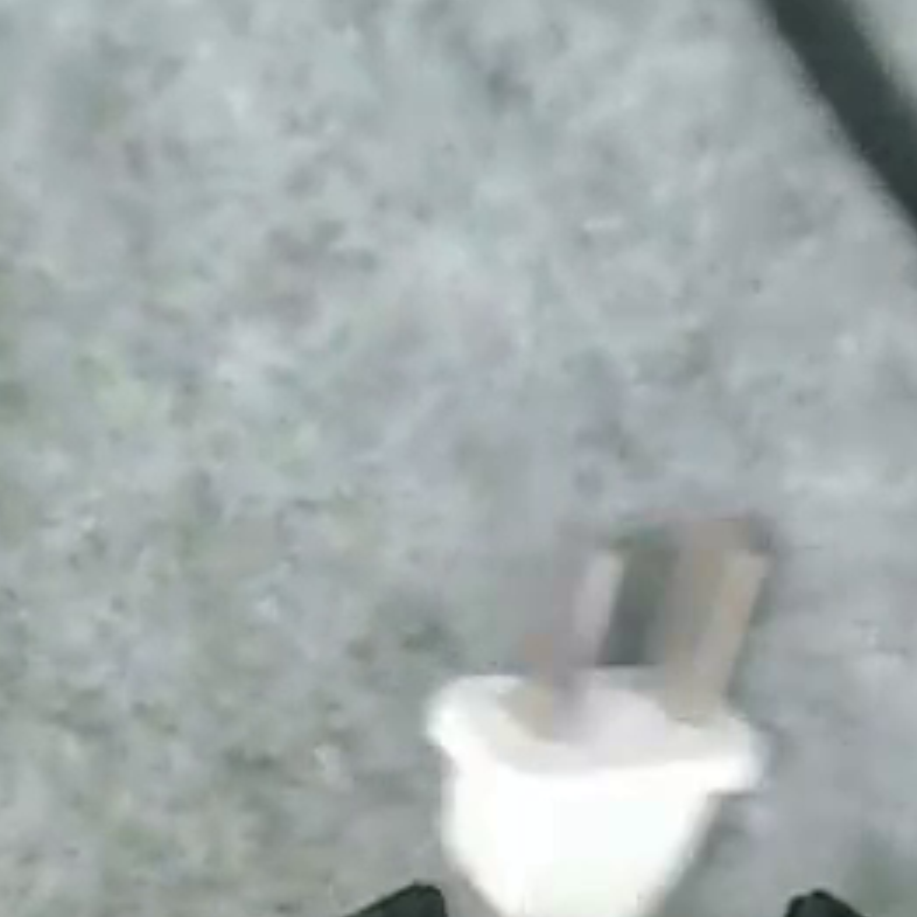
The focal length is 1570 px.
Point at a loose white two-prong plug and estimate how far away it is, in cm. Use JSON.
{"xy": [561, 820], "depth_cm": 12.2}
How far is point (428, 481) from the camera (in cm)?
12.3
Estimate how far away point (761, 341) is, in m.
0.119
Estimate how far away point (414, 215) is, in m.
0.113
